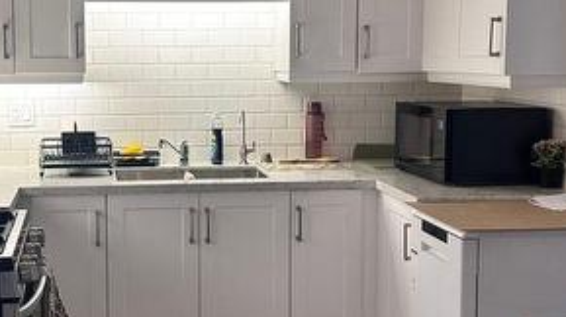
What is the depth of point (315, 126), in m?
4.207
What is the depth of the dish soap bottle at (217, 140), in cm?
413.7
